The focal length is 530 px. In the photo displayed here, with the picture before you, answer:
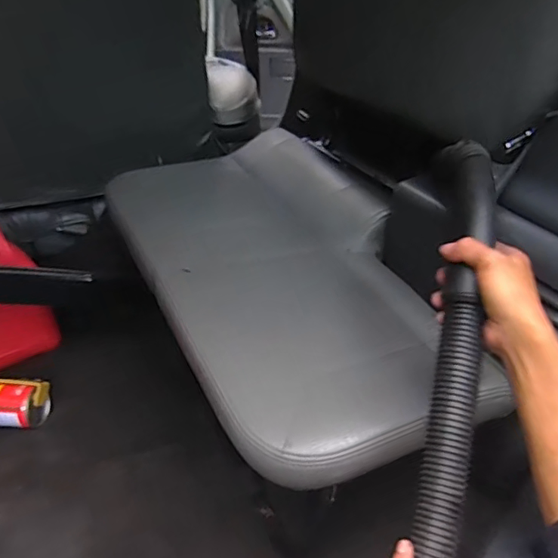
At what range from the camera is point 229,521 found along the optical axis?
0.74m

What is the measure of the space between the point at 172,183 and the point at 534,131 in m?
0.67

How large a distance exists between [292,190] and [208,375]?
486 mm

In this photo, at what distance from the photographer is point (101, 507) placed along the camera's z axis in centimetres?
74.8

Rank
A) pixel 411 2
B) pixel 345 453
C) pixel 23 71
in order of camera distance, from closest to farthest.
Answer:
pixel 345 453
pixel 411 2
pixel 23 71

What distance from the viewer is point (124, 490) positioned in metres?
0.76

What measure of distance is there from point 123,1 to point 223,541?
3.295ft

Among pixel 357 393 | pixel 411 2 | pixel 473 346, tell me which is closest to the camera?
pixel 473 346

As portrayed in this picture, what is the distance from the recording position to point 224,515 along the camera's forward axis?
0.76 meters

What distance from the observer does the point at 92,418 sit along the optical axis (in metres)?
1.04

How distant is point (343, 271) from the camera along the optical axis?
2.525ft

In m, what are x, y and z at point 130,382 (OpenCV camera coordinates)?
(-0.305, 0.222, 1.120)

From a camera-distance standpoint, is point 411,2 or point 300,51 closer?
point 411,2

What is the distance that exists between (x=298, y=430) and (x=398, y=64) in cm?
58.9

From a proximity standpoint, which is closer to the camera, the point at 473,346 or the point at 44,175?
the point at 473,346

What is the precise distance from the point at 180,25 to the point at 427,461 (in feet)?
3.46

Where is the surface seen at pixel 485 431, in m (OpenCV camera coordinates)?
(0.305, 0.225, 0.733)

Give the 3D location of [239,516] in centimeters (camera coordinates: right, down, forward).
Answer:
(-5.6, 35.2, 75.2)

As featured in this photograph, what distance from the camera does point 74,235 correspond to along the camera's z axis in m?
1.29

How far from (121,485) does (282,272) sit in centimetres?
39.0

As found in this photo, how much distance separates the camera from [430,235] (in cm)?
72.4

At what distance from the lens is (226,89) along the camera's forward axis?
132.8 centimetres

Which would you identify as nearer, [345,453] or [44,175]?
[345,453]
